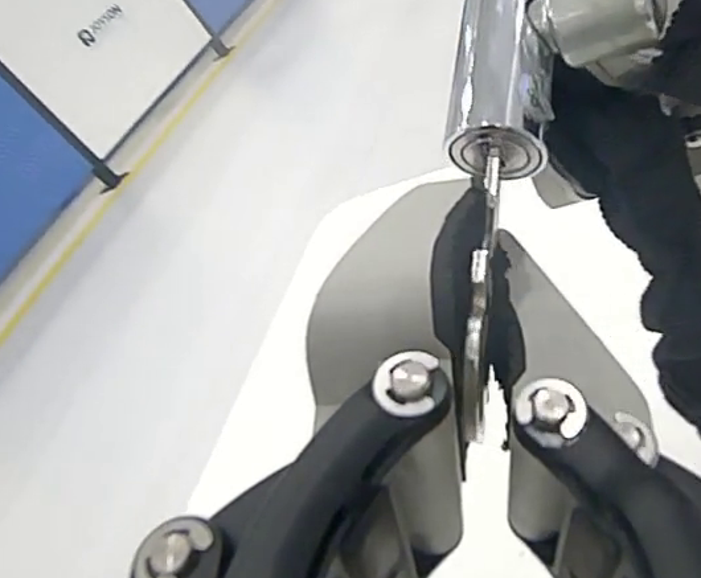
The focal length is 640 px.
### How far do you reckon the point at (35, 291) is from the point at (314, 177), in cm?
roughly 150.1 cm

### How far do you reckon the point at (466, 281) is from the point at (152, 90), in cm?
roughly 426.6 cm

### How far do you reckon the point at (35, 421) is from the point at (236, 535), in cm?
roughly 245.0 cm

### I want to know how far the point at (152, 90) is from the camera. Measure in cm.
Close to 403.0 cm.

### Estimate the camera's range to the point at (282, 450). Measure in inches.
22.7 in.

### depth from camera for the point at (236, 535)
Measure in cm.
The camera is 8.5 cm from the point at (236, 535).

